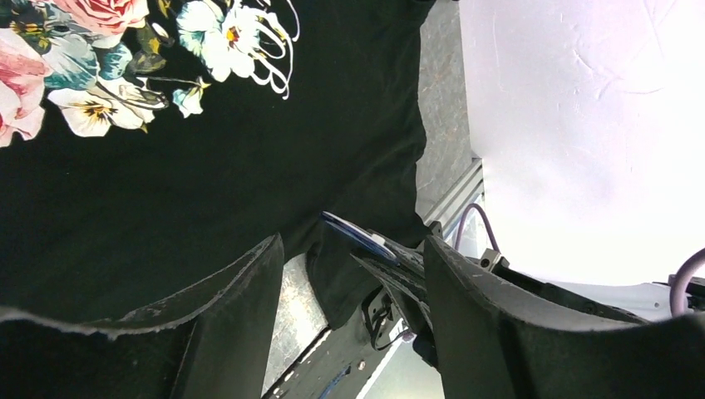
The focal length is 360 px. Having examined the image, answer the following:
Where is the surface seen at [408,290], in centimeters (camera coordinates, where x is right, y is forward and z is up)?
(2.3, 16.6, -4.1)

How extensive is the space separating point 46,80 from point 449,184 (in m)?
0.506

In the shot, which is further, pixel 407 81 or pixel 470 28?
pixel 470 28

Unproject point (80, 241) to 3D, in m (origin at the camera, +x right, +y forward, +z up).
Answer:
(-0.148, 0.190, -0.022)

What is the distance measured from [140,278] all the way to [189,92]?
120 mm

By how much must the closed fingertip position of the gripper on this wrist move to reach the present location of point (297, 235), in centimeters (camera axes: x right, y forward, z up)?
(-5.1, 16.4, -1.2)

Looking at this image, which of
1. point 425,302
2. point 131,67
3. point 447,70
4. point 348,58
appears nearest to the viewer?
point 425,302

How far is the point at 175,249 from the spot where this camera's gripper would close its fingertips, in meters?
0.144

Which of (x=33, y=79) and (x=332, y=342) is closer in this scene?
(x=33, y=79)

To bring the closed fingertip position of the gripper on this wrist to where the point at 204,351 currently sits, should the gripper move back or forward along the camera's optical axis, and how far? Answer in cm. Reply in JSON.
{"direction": "back", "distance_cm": 7.9}

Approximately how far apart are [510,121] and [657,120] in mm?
197

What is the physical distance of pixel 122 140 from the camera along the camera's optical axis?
20.1 cm

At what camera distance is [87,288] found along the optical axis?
0.195 metres

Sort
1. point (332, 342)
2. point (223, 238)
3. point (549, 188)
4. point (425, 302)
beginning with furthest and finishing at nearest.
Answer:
1. point (549, 188)
2. point (332, 342)
3. point (223, 238)
4. point (425, 302)

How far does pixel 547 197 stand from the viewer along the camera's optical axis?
2.113 feet

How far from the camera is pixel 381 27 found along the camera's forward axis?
1.228 feet

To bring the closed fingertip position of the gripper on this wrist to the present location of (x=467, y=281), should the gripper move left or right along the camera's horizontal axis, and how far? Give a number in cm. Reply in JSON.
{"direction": "right", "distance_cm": 3.1}

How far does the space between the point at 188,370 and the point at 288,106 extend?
256mm

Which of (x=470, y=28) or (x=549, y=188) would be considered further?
(x=549, y=188)

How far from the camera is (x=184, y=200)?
0.233 metres

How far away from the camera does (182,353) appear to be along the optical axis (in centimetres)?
6.2

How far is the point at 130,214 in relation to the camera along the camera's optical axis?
208 millimetres

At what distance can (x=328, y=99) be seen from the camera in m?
0.330

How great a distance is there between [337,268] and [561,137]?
44.7cm

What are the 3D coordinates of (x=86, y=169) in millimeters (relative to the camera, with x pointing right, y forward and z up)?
(-144, 189, 16)

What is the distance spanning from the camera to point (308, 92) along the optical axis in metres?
0.309

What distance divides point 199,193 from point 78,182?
6.8 cm
